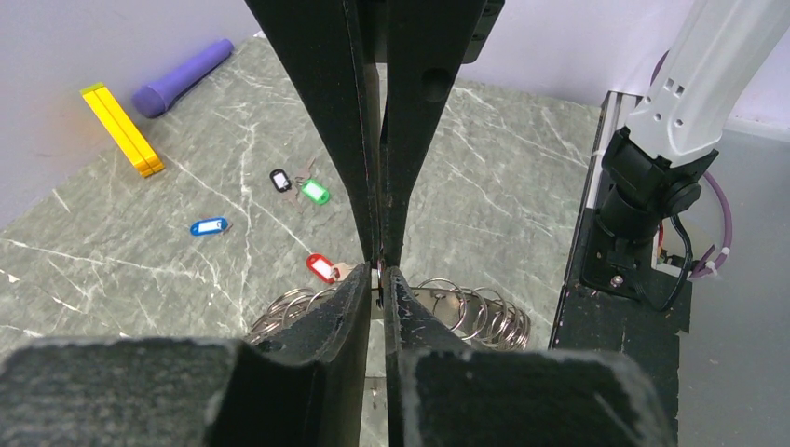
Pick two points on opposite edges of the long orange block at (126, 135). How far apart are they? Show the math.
True span: about 14.6 cm
Endpoints: (90, 86), (154, 172)
Span in pixels = sqrt((154 - 90)^2 + (172 - 86)^2) = 107 px
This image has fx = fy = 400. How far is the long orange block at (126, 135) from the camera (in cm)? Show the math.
Distance from the camera = focal length * true span / span in pixels = 400 * 14.6 / 107 = 54.6 cm
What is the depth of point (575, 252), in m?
0.478
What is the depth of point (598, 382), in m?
0.032
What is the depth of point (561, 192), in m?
0.540
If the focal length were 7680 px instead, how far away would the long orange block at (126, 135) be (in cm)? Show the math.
Distance from the camera = focal length * true span / span in pixels = 7680 * 14.6 / 107 = 1047.9 cm
